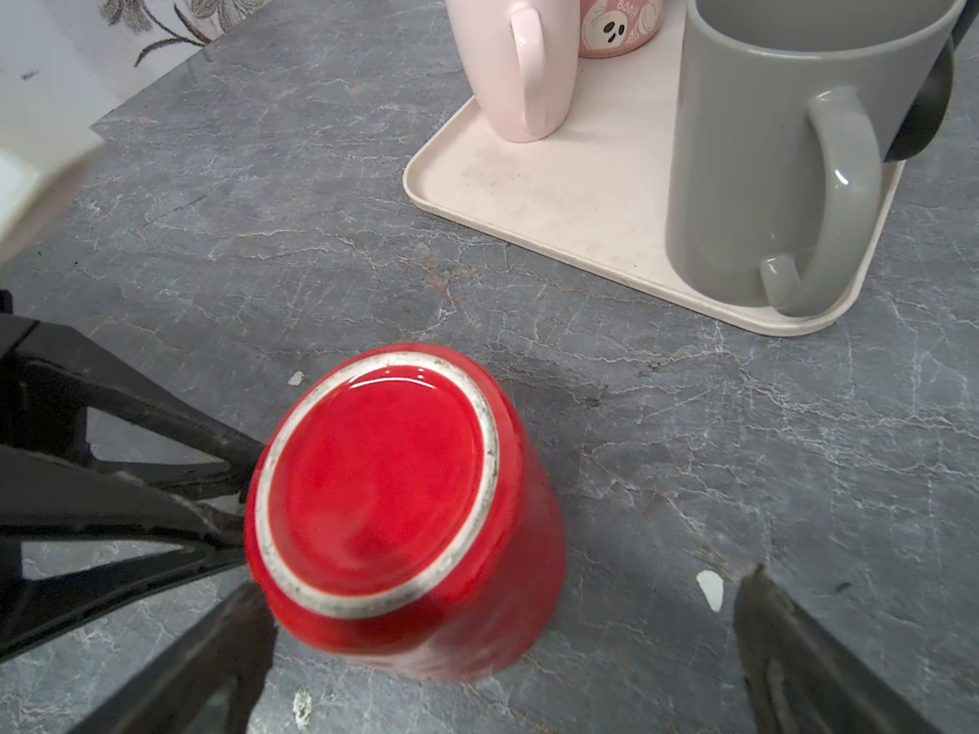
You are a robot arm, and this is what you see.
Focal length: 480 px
Q: With view-space z negative in front of the camera, would the pink mug near column 621, row 1 or the dark handle near column 923, row 119 have a z of smaller magnitude? Answer the pink mug near column 621, row 1 or the dark handle near column 923, row 119.
A: the dark handle
Q: Switching this landscape shot to portrait by rotating it 90 degrees to the left, is the pink mug near column 621, row 1 above or below the dark handle near column 923, row 119?
A: below
Q: Would a small pan to the right move the dark handle near column 923, row 119 closer to the edge of the picture?
A: no
Q: Towing the pink mug near column 621, row 1 and the dark handle near column 923, row 119 away from the lens together, is the pink mug near column 621, row 1 the trailing one?
A: no
